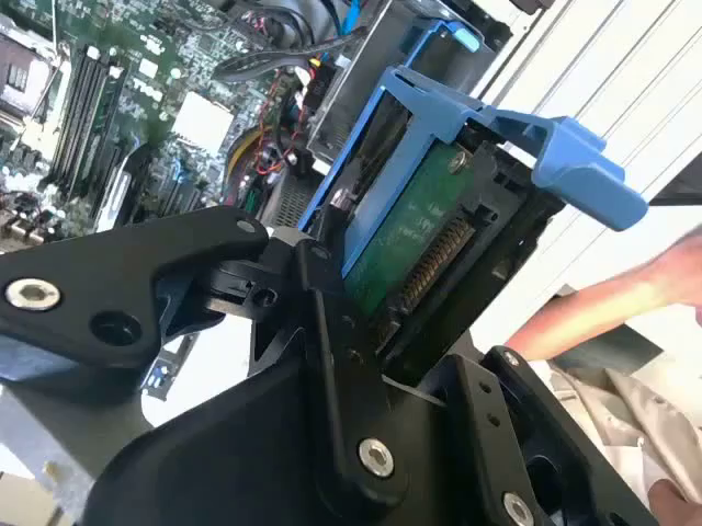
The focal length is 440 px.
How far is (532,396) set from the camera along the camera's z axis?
0.109m

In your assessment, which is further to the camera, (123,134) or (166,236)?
(123,134)

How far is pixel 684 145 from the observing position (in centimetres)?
42.2

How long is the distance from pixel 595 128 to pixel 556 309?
23.8 cm

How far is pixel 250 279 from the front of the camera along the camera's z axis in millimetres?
109

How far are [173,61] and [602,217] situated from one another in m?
0.400

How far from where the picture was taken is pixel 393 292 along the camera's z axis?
11.7 cm

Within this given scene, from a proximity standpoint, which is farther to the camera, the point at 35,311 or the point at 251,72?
the point at 251,72

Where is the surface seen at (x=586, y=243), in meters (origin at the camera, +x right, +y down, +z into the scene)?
(0.266, -0.019, 0.485)

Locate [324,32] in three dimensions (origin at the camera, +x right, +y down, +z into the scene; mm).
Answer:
(-22, -201, 379)

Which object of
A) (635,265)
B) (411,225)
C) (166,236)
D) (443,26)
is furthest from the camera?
(635,265)

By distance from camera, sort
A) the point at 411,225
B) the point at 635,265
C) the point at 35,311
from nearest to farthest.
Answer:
the point at 35,311 < the point at 411,225 < the point at 635,265

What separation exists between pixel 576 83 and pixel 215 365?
1.649 ft

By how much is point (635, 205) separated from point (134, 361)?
9.4cm

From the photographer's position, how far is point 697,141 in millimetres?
419

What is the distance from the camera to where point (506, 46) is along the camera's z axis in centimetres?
24.1

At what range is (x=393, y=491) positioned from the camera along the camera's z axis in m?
0.063

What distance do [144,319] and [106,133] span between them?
0.415 metres

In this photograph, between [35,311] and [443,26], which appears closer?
[35,311]

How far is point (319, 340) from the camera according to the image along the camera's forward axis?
8.5cm

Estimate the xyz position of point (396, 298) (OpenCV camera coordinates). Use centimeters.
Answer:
(1.2, 1.0, 11.5)

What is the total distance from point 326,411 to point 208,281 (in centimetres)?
5.0

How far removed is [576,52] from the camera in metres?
0.383
